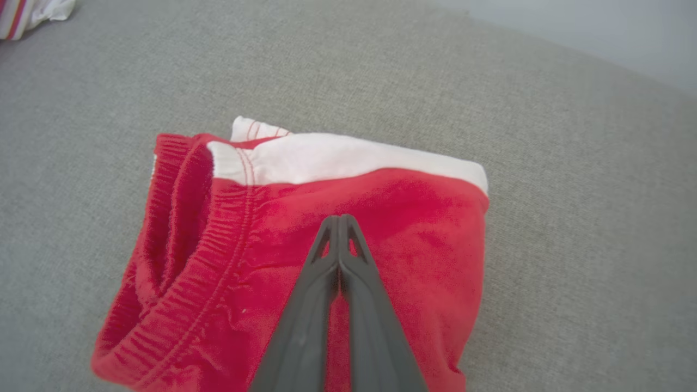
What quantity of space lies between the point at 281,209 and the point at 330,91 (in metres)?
0.113

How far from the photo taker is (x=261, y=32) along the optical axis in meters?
0.207

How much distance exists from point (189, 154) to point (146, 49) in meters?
0.161

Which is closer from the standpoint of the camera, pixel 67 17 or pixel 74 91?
pixel 74 91

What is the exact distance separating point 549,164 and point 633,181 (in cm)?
5.4

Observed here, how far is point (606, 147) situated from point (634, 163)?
0.020 meters

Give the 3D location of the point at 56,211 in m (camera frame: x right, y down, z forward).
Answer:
(-0.198, -0.003, 0.169)

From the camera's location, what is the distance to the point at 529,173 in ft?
0.534

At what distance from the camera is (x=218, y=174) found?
11.6 cm

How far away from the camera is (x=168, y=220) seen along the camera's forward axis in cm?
12.2

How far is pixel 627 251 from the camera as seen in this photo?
14.7 cm

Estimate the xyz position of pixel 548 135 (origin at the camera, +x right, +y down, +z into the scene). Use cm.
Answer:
(13.0, -5.3, 17.2)

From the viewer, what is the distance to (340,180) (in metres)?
0.117

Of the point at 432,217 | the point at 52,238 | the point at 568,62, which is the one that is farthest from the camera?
the point at 568,62

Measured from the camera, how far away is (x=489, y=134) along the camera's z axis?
172 millimetres

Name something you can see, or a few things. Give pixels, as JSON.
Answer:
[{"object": "shorts", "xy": [305, 239]}]

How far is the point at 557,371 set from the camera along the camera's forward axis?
0.131 meters

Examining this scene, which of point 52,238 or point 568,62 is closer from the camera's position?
point 52,238
